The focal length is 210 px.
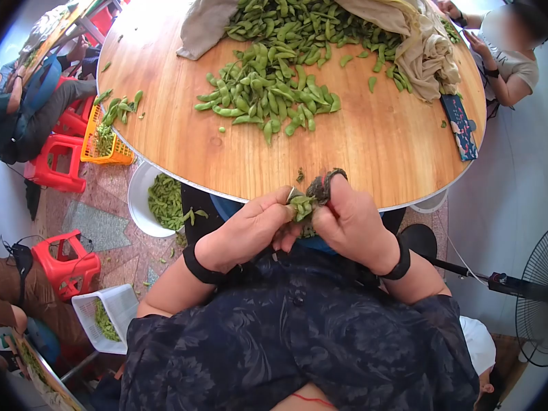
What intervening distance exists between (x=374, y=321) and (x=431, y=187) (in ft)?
0.846

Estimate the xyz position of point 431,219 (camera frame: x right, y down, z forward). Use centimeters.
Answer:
(99.5, 8.5, 105.5)

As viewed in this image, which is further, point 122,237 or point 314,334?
point 122,237

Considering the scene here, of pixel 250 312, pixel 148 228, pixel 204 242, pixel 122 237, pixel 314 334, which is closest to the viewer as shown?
pixel 314 334

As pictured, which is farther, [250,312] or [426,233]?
[426,233]

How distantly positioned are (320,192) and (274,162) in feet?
0.321

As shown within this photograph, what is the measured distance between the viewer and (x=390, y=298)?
0.889ft

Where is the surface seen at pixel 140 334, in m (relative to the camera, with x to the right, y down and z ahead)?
(-0.159, 0.152, 0.176)

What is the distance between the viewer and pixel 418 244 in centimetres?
102.8

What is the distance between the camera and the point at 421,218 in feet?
3.444

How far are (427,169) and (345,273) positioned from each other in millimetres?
238

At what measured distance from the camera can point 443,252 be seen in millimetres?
1027

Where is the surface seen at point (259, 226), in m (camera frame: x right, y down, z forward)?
(-0.015, 0.022, 0.214)

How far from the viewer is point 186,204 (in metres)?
0.479

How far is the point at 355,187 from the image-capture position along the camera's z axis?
0.962 feet

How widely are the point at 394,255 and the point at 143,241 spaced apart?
1224mm

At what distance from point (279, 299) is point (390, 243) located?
0.150 m

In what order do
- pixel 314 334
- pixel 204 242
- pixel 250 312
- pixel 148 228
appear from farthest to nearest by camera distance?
1. pixel 148 228
2. pixel 204 242
3. pixel 250 312
4. pixel 314 334

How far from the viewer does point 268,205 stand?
9.11 inches

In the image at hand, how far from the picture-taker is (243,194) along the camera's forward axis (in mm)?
291

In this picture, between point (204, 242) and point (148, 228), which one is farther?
point (148, 228)

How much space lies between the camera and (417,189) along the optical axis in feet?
0.976

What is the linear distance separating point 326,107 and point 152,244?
3.733 ft
